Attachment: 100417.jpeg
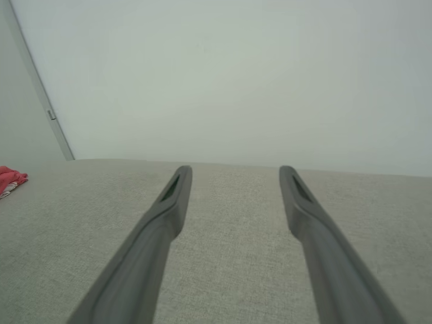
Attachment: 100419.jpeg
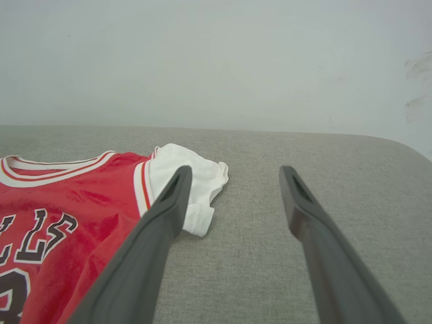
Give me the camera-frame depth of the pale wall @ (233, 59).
approx. 20.2 inches
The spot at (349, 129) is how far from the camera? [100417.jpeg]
approx. 20.8 inches
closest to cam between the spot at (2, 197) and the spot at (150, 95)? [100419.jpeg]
the spot at (2, 197)
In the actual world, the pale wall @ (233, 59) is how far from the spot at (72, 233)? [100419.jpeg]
approx. 18.3 inches
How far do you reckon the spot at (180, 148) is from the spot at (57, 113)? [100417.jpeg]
approx. 21.1 inches
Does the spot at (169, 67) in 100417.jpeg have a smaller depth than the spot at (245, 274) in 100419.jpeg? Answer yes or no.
no
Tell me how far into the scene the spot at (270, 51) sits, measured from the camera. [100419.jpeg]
approx. 19.4 inches
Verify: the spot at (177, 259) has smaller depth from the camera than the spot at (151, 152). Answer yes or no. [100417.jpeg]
yes
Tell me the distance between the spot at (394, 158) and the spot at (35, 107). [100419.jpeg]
approx. 34.6 inches
